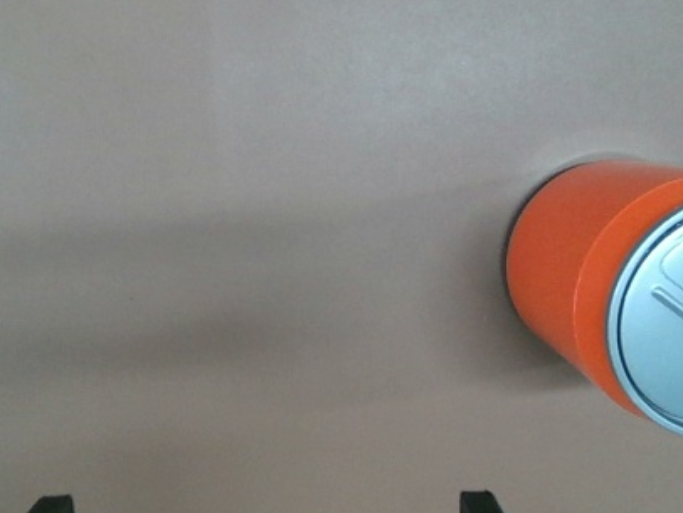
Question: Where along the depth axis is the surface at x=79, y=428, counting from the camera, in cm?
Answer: The depth is 63.6 centimetres.

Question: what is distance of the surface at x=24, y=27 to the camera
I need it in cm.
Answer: About 56.1 centimetres from the camera.

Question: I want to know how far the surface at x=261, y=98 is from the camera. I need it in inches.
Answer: Roughly 22.8 inches from the viewpoint.

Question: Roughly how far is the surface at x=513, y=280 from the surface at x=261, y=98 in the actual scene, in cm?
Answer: My estimate is 27.8 centimetres.

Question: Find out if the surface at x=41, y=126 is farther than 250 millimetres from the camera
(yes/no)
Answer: Yes.

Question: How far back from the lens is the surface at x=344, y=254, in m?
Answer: 0.609 metres.

